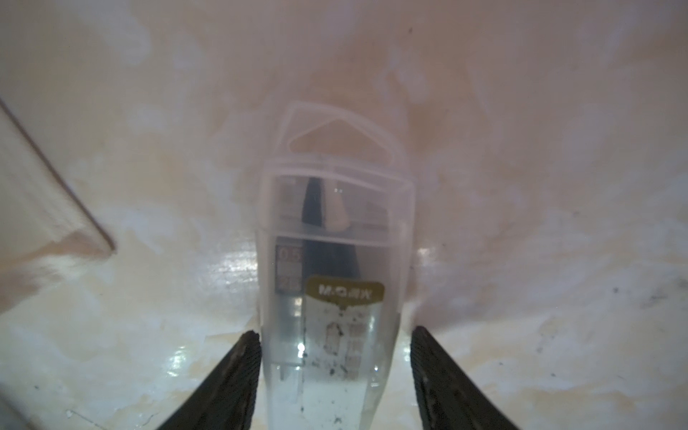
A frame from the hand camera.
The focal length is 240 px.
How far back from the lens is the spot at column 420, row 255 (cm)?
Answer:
8.8
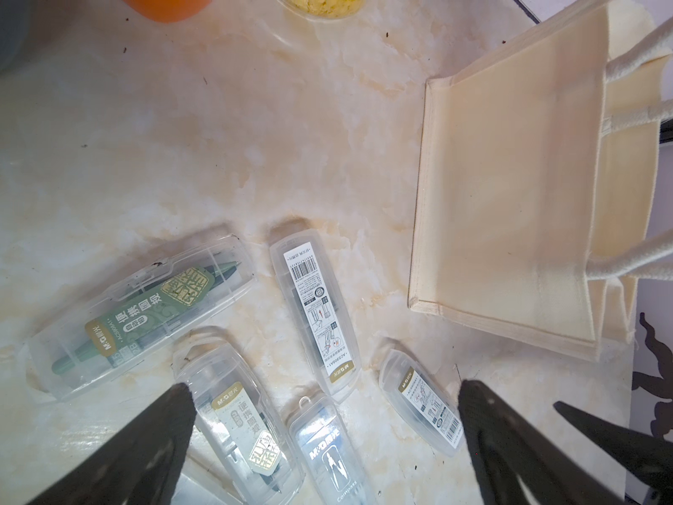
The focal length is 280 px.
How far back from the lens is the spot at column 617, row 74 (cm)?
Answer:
19.1
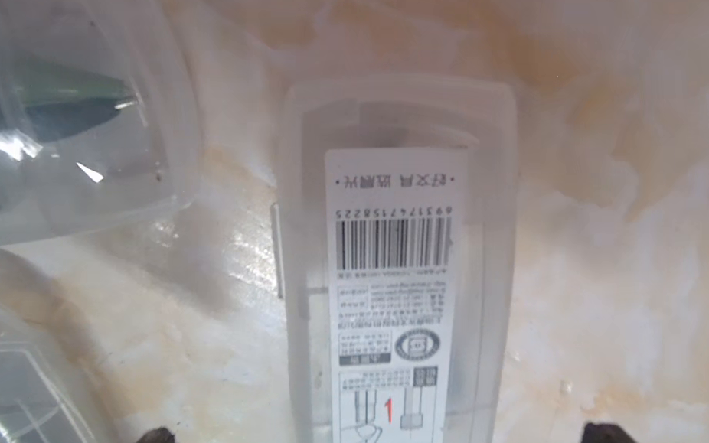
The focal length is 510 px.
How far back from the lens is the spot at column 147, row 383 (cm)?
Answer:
12.6
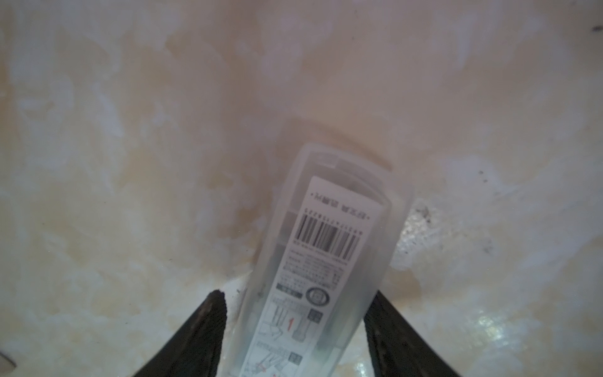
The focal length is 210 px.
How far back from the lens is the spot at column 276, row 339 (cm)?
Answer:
8.7
